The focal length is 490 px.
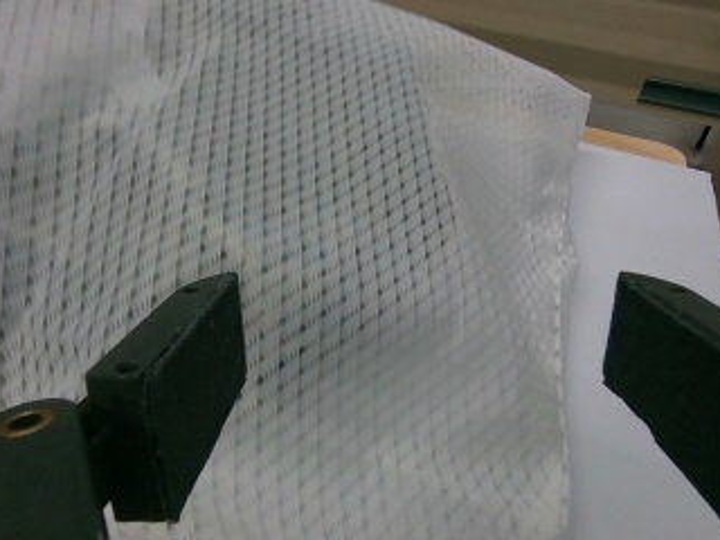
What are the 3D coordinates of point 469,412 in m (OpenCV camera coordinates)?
(0.037, 0.049, 0.165)

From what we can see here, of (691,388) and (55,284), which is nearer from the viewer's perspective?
(691,388)

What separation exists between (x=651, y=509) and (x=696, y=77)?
1.335 m

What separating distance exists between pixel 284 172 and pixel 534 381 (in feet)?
0.396

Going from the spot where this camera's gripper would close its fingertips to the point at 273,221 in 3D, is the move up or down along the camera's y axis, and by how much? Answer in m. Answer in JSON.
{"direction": "up", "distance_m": 0.023}

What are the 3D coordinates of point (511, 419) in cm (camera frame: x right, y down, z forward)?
(5.3, 5.2, 16.8)

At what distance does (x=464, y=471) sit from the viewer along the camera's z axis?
158 mm

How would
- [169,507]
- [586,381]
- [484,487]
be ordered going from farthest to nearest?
1. [586,381]
2. [484,487]
3. [169,507]

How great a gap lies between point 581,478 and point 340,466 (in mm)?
86

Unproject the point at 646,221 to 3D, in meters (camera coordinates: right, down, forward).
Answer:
(0.181, -0.031, 0.299)

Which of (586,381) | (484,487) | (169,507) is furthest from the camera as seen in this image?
(586,381)

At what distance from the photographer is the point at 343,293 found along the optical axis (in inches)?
6.46

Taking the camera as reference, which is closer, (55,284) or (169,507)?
(169,507)

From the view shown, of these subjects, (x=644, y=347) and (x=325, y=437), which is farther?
(x=325, y=437)

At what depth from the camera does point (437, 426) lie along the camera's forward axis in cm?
16.2

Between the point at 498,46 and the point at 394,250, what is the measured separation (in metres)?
1.350

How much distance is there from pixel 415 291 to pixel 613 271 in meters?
0.149

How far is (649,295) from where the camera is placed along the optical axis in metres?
0.084

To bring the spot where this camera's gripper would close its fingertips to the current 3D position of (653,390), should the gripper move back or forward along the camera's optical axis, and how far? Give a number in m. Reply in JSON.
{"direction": "back", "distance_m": 0.031}

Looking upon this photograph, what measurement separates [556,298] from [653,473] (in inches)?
3.11

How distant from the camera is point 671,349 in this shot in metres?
0.077

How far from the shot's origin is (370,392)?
6.38 inches

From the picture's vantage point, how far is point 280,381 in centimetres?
15.8

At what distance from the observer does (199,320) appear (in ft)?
0.269

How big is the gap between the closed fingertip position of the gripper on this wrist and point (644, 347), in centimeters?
4.6

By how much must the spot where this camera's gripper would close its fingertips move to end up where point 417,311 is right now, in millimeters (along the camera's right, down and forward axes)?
(5, 8, 56)

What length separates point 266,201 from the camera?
0.571 ft
